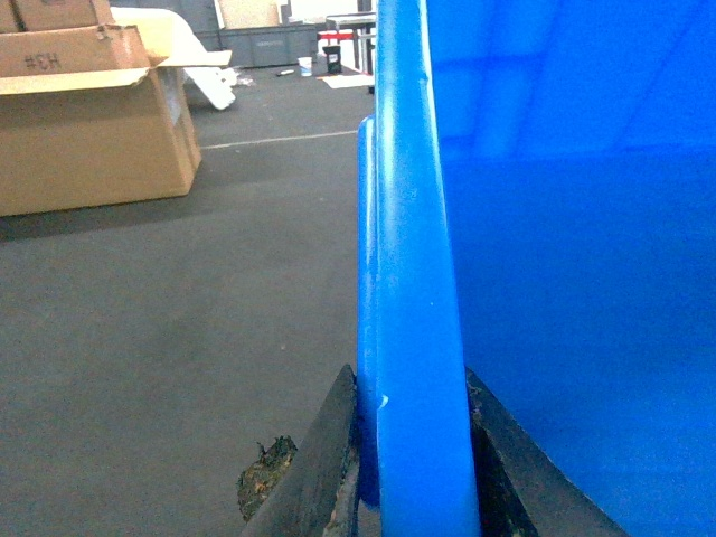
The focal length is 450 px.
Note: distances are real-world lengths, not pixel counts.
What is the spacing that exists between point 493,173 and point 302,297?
0.417 metres

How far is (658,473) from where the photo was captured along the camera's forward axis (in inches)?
8.22

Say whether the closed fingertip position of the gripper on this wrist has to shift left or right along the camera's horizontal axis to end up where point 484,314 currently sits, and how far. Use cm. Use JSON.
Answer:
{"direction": "right", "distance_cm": 5.6}

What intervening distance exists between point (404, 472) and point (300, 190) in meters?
1.153

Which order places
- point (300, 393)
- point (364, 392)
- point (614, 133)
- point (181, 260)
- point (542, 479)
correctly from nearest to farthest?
point (542, 479)
point (364, 392)
point (614, 133)
point (300, 393)
point (181, 260)

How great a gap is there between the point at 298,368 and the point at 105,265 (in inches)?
16.89

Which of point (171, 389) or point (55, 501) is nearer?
point (55, 501)

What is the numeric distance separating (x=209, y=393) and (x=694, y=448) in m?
0.430

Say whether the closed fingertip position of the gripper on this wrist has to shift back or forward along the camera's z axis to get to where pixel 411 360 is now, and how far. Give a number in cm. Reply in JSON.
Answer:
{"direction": "back", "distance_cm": 2.4}

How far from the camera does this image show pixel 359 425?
0.083 m

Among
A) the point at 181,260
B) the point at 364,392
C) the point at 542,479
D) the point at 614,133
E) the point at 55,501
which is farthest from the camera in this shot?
the point at 181,260

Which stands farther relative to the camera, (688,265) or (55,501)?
(55,501)

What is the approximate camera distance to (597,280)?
25.9cm

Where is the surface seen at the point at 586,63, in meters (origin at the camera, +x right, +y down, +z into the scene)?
(0.110, -0.109, 0.227)

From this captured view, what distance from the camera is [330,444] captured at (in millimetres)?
75

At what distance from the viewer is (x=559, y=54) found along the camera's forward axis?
221mm

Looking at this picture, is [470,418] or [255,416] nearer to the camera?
[470,418]

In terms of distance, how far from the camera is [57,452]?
0.429 m

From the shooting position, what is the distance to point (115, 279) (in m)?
0.708

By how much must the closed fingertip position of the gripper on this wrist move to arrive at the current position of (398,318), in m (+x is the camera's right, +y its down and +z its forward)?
(-0.003, -0.016, -0.020)

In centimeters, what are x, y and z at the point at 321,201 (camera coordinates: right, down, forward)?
(-11.2, -18.7, 109.6)

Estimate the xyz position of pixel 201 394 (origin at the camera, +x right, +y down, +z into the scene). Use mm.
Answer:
(-180, 125, 490)

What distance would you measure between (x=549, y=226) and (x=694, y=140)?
10.4 centimetres

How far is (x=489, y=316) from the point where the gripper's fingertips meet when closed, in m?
0.162

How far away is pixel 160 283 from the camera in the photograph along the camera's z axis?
26.85 inches

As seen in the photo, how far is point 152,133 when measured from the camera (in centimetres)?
86.2

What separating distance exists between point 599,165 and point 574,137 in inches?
1.18
